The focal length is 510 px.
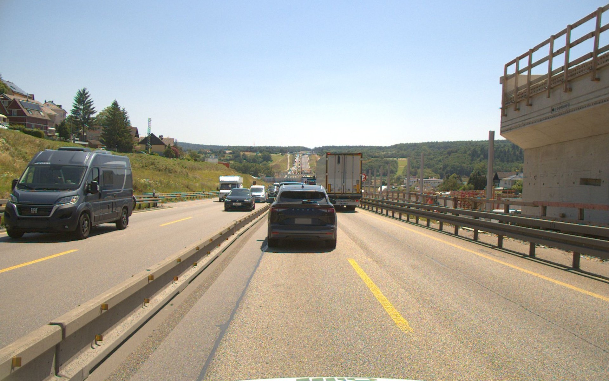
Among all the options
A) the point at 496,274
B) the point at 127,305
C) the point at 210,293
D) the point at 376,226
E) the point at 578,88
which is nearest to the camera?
the point at 127,305

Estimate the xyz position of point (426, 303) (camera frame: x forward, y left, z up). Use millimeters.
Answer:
(7048, -1607, -1517)

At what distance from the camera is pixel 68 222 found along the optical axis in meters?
14.3

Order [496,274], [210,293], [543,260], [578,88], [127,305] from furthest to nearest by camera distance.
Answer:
[578,88] > [543,260] > [496,274] > [210,293] > [127,305]

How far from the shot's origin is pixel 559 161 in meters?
19.2

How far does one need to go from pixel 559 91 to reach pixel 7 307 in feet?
55.2

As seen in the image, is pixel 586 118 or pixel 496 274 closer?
pixel 496 274

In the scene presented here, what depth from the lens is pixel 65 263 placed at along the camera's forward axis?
10.2 m

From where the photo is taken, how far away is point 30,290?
7505 mm

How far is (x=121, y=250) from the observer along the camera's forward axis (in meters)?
12.2

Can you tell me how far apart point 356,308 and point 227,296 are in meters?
1.89

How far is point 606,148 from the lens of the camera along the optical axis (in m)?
16.3

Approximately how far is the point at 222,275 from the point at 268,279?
90 centimetres

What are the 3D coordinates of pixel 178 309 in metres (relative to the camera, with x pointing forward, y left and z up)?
(6.48, 1.65, -1.46)

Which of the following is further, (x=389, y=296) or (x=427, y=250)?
(x=427, y=250)

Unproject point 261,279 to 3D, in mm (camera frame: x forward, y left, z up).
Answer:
(8657, 817, -1490)

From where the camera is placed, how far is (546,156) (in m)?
20.3

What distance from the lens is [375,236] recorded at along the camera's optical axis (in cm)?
1693

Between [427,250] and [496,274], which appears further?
[427,250]

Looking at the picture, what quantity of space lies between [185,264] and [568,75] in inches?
553

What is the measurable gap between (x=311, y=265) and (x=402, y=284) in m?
2.46

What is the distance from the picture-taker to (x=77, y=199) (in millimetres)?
14766

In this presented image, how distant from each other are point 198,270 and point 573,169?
14824 millimetres
